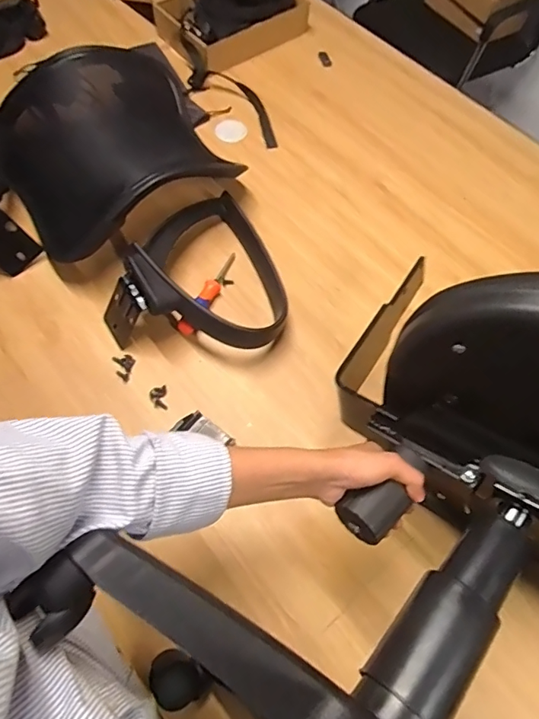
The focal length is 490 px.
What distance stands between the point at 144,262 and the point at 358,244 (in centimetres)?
41.5

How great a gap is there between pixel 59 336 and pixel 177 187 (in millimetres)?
337

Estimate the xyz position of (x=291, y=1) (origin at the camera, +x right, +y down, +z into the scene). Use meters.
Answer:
(0.054, -0.864, 1.176)

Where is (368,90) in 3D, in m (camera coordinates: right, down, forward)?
(0.238, -0.645, 1.170)

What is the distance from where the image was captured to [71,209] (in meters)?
0.944

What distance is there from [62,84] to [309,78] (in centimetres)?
56.0

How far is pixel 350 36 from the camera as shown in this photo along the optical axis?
1214 millimetres

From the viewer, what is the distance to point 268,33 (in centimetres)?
118.0

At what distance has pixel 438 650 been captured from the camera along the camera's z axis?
1.320 ft

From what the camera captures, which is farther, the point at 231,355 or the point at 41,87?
the point at 41,87

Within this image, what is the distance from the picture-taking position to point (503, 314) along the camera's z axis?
0.390 meters

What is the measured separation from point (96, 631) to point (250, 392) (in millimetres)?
382

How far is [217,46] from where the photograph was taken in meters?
1.123

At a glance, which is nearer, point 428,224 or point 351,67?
point 428,224

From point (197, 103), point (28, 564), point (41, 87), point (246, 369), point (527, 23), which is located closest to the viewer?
point (28, 564)

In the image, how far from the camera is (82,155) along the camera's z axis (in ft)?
2.958

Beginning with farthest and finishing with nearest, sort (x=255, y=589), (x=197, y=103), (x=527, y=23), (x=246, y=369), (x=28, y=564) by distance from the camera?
(x=527, y=23) > (x=197, y=103) > (x=246, y=369) > (x=255, y=589) > (x=28, y=564)

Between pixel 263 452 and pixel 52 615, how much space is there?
21.3cm

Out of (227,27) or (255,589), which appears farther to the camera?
(227,27)

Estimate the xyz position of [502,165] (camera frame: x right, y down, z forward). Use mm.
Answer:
(548, -457, 1150)

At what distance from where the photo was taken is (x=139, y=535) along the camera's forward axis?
16.15 inches

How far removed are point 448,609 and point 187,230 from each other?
2.374ft

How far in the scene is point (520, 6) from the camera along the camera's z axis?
1770 millimetres
